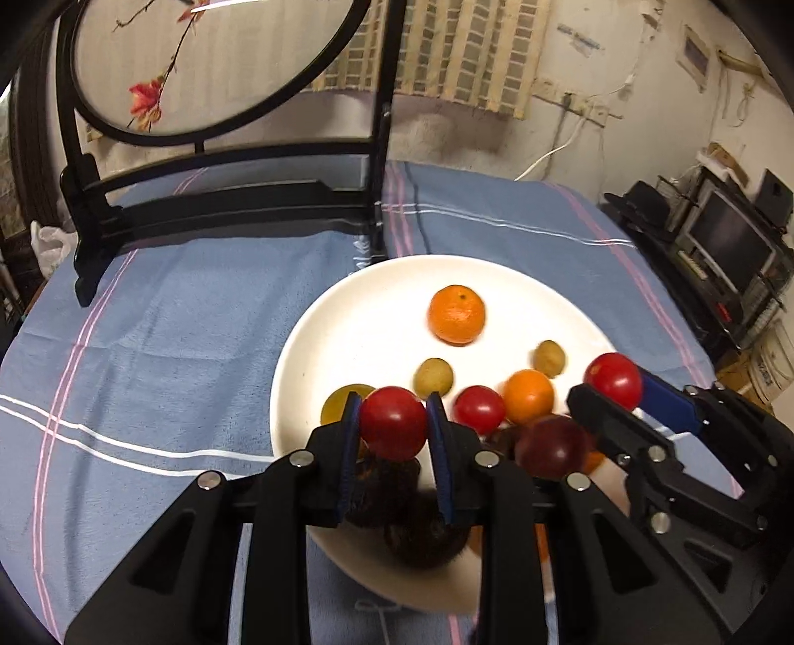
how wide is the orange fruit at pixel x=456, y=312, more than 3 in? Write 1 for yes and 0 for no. 0
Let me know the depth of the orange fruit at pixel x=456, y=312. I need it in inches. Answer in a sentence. Seen from the camera, the orange fruit at pixel x=456, y=312 lies at a depth of 8.2 in.
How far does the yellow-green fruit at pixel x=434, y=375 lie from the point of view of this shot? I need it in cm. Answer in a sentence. Looking through the camera, the yellow-green fruit at pixel x=434, y=375 is about 18.0 cm away.
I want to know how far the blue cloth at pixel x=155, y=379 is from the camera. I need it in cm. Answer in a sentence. The estimated depth of the blue cloth at pixel x=155, y=379 from the camera is 17.3 cm.
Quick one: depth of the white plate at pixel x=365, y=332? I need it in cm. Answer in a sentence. The white plate at pixel x=365, y=332 appears at a camera distance of 21.3 cm.
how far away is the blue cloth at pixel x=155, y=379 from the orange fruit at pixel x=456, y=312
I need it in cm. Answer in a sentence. The distance from the orange fruit at pixel x=456, y=312 to the blue cloth at pixel x=155, y=379 is 22.7 cm.
